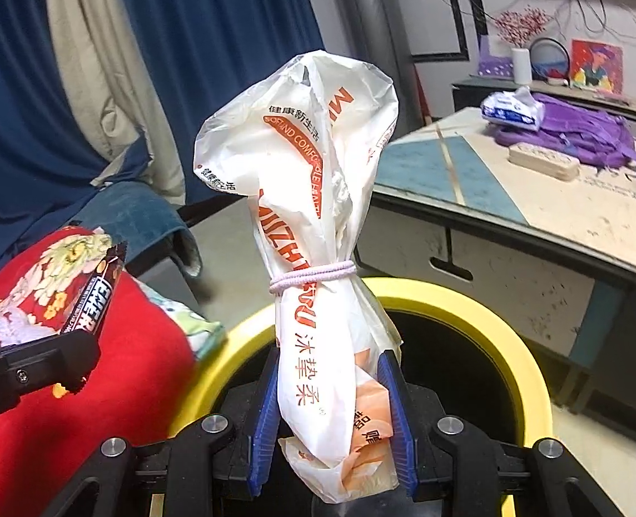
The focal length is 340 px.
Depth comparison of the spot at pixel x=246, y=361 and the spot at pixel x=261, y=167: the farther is the spot at pixel x=246, y=361.
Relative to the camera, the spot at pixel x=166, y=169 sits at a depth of 169.4 cm.
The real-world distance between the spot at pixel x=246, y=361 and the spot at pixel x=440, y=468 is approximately 25.2 cm.
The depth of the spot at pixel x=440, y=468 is 6.0 cm.
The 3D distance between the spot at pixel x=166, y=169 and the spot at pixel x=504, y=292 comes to 172.0 cm.
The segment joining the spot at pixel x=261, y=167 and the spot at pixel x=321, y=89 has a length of 3.3 cm.
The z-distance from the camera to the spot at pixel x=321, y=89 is 10.4 cm.
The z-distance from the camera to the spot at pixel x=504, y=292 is 56.1 cm.
